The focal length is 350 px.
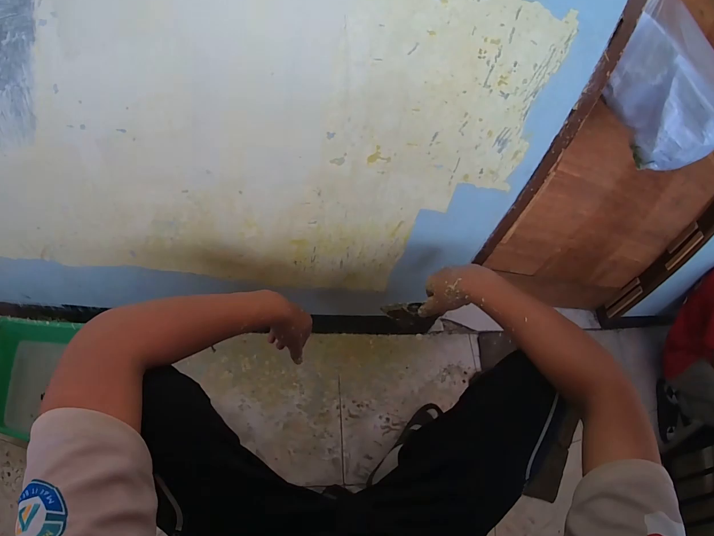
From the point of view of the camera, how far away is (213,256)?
604mm

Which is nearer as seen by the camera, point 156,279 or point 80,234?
point 80,234

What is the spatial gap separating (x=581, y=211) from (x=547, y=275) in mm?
321

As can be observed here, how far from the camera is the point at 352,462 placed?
29.20 inches

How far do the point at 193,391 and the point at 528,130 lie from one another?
0.546m

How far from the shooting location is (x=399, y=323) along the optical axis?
70.3cm

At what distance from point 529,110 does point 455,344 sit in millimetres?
738

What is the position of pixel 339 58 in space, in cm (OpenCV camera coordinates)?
(-1.3, -22.6, 33.0)

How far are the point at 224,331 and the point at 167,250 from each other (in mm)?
278

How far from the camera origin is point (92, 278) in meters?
0.613

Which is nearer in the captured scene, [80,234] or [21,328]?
[80,234]

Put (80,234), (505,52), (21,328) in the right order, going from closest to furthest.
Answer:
(505,52) < (80,234) < (21,328)

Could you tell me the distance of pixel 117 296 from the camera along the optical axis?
2.152 ft

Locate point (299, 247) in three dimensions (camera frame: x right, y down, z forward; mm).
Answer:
(-99, -35, 605)

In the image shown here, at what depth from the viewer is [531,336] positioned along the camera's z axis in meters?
0.373

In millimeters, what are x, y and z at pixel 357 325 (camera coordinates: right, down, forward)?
(2, 225, 1366)

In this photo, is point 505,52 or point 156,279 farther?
point 156,279

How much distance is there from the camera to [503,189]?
52.7 cm

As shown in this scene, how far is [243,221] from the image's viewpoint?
528mm

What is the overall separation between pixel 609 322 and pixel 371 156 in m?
1.261

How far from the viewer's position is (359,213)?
0.548m

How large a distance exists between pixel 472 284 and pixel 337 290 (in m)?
0.342

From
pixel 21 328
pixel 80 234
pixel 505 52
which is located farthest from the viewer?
pixel 21 328
